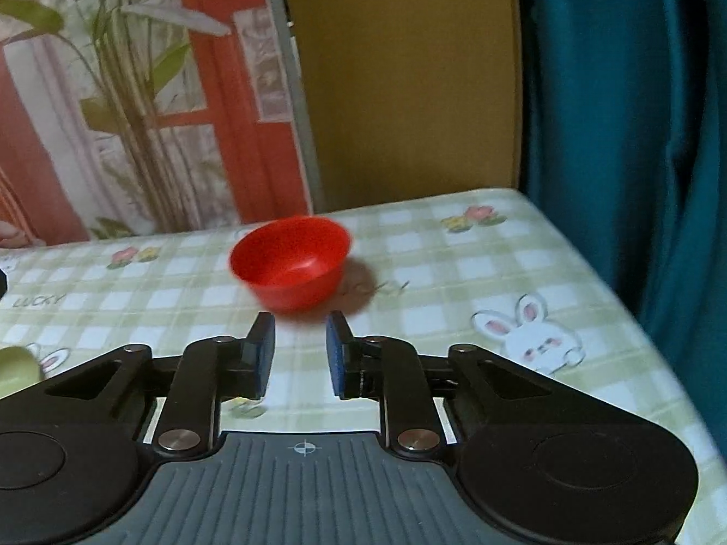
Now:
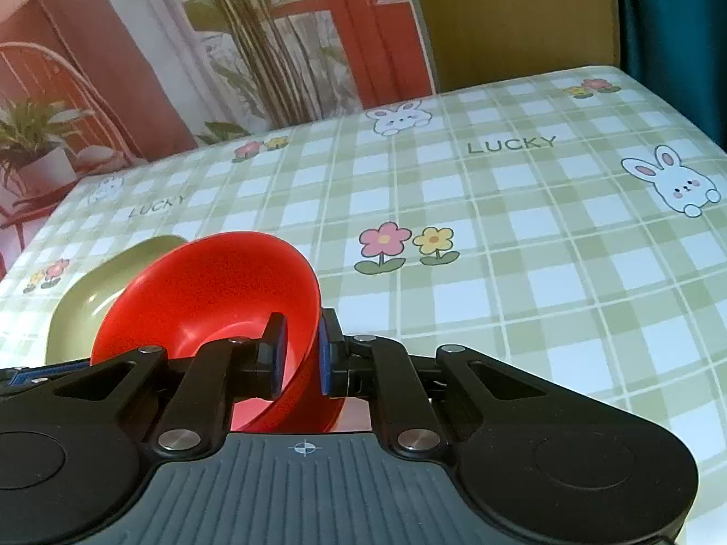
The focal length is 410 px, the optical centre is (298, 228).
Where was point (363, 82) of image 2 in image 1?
[242, 198]
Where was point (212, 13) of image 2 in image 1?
[104, 114]
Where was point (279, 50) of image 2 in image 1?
[163, 158]
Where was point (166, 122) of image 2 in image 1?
[62, 211]
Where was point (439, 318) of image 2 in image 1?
hidden
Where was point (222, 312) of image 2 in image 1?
hidden
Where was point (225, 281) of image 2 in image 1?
hidden
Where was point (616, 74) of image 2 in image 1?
[508, 199]
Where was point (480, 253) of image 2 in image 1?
[286, 413]
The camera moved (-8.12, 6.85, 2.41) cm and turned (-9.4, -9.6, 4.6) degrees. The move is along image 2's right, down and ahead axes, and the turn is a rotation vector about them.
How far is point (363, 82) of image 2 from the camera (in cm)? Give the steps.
Match in image 1: (242, 198)
Lens distortion: too large to triangulate
Depth ≈ 53.7 cm
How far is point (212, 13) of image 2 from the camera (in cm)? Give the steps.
Match in image 1: (104, 114)
Lens distortion: too large to triangulate
Depth ≈ 49.6 cm
